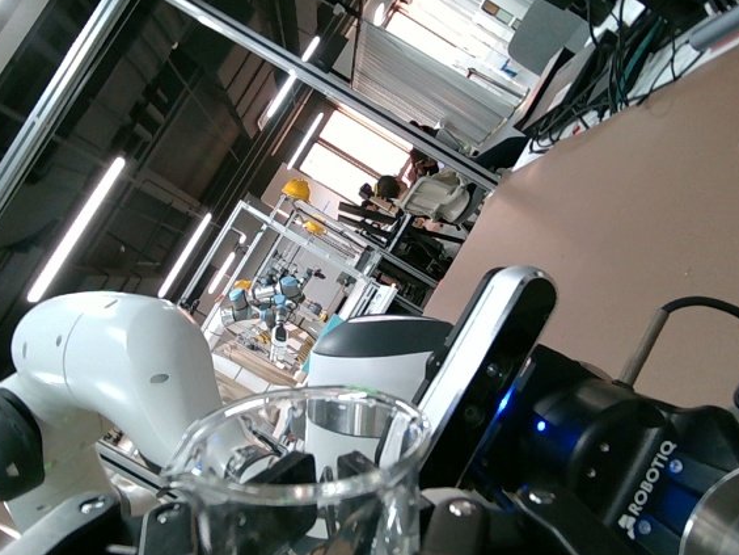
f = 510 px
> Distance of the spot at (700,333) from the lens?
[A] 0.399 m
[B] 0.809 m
[A]
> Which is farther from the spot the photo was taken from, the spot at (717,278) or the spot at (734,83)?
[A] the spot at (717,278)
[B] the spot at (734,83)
[B]
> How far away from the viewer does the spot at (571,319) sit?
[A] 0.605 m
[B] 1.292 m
[A]
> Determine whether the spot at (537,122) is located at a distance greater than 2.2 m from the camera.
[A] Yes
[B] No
[B]
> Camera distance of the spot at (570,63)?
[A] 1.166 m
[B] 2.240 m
[A]
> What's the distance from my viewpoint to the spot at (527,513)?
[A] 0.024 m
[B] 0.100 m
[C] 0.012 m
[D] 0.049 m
[B]
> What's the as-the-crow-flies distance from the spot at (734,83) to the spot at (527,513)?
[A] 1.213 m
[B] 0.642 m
[B]
